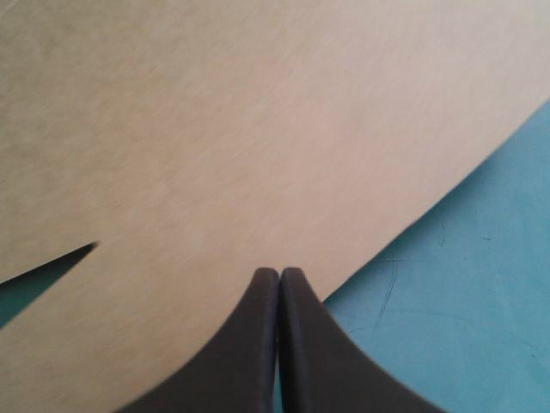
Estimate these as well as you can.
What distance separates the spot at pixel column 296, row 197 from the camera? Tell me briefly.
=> 259mm or so.
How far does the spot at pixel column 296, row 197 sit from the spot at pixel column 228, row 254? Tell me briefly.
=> Roughly 54mm in a straight line.
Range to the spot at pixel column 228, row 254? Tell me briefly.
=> About 245mm from the camera.
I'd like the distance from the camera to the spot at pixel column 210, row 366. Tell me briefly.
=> Close to 72mm.
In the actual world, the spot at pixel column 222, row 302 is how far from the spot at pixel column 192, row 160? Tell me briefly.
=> Roughly 91mm in a straight line.
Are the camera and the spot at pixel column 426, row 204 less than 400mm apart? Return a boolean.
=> True
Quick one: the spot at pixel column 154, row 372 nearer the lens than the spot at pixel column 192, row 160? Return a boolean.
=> True
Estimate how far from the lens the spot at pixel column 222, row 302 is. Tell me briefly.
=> Estimated at 233mm.
